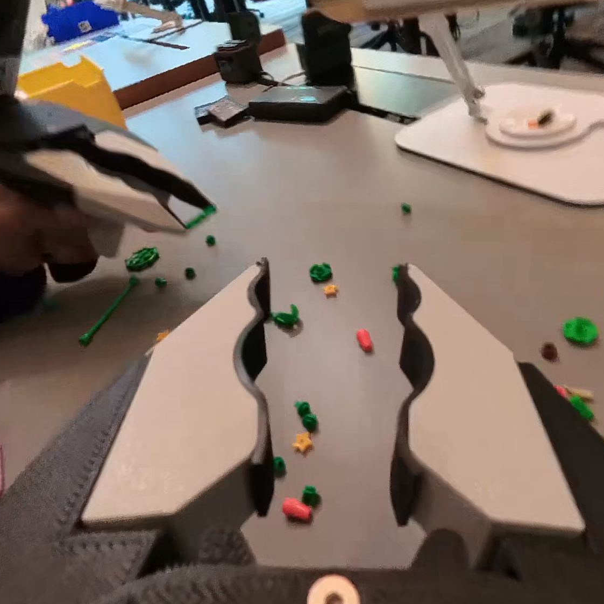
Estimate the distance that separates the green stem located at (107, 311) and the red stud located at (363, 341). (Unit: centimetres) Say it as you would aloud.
Twenty centimetres

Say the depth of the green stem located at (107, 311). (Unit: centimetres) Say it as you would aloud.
Thirty-four centimetres

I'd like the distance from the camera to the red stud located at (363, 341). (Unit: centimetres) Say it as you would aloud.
Twenty-four centimetres

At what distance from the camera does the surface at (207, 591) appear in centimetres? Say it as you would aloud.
Five centimetres

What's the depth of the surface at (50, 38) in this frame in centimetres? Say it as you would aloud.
One hundred eighty-five centimetres

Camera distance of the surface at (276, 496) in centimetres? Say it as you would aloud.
Twenty centimetres

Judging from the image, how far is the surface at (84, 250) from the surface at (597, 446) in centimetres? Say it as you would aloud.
Thirty-five centimetres

